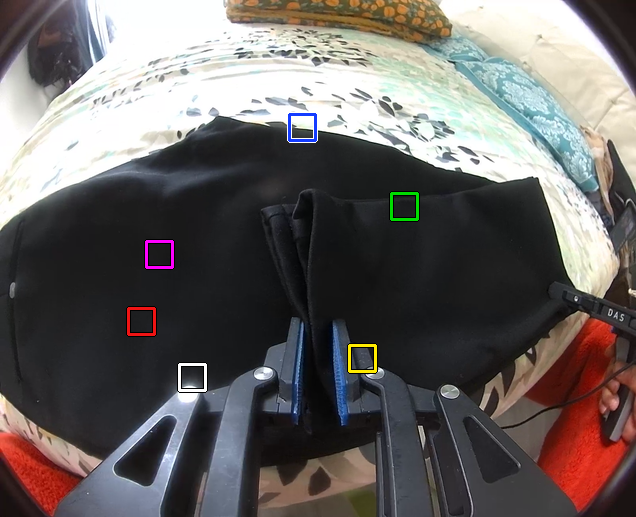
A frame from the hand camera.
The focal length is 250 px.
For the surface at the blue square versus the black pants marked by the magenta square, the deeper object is the surface at the blue square.
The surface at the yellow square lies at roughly 8.7 cm from the camera.
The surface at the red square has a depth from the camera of 10.9 cm.
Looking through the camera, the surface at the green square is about 16.7 cm away.
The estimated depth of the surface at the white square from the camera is 10.5 cm.
